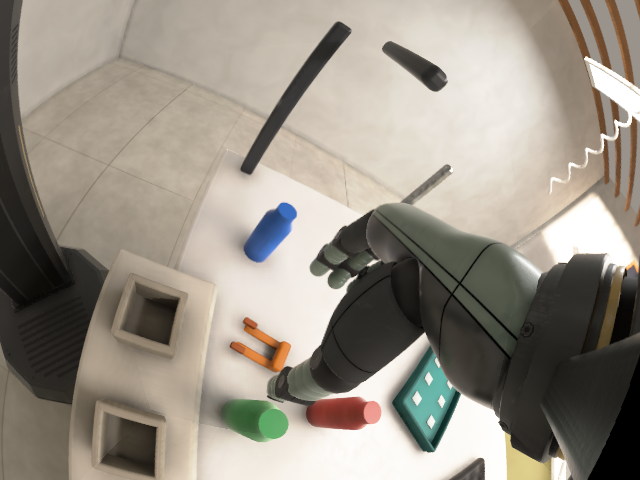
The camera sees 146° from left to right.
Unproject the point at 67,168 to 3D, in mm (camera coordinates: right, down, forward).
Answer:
(-1414, -400, 850)

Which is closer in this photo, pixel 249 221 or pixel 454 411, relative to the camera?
pixel 249 221

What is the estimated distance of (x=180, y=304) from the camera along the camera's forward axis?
0.199 m

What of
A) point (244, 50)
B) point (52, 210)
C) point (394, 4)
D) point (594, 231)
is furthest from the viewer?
point (594, 231)

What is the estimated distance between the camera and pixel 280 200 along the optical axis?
0.448 meters

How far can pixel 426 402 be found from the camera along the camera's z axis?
37.2cm

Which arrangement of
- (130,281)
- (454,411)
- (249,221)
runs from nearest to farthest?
1. (130,281)
2. (249,221)
3. (454,411)

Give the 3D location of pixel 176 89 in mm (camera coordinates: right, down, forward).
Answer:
(-1290, -1353, 1712)

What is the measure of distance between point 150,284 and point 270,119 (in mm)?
285

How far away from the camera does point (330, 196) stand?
2.145 metres

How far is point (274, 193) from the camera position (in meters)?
0.449

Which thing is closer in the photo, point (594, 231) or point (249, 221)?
point (249, 221)

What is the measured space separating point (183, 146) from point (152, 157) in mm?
257

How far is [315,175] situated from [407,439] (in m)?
2.095

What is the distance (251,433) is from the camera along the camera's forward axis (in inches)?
6.16

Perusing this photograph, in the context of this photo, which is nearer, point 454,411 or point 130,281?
point 130,281

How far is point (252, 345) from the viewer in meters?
0.280

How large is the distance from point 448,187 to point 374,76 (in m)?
1.778

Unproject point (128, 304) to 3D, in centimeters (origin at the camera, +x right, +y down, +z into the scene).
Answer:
(-17.1, 5.8, 17.4)

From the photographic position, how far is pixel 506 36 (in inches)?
53.15

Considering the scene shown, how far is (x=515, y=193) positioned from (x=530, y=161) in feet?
2.013

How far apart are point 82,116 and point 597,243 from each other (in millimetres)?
6593

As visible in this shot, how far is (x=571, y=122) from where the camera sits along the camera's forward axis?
186.0 cm
